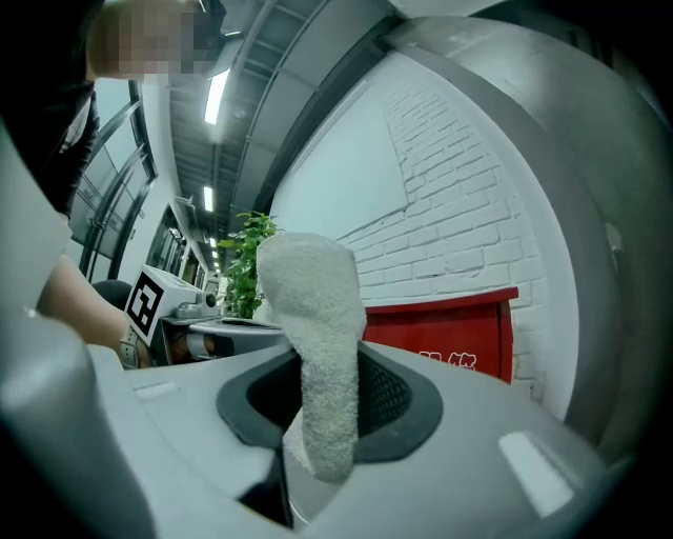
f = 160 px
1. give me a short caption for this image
Fisheye wrist-camera view of a gripper holding a pale, fuzzy cloth in a long indoor space, with a person at the left.
2. Please determine how far apart the point at (320, 136) and the white folded terry cloth at (314, 338) are.
Approximately 2.312 metres
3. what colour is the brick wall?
The brick wall is white.
4. How far does the point at (338, 364) lie from the point of view of this shot?
Approximately 0.080 metres
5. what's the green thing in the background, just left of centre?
It's a leafy plant.
6. So which is further, the white folded terry cloth at (314, 338) or the point at (395, 292)?
The point at (395, 292)
7. Report the depth value at the point at (288, 311).
Approximately 0.086 metres
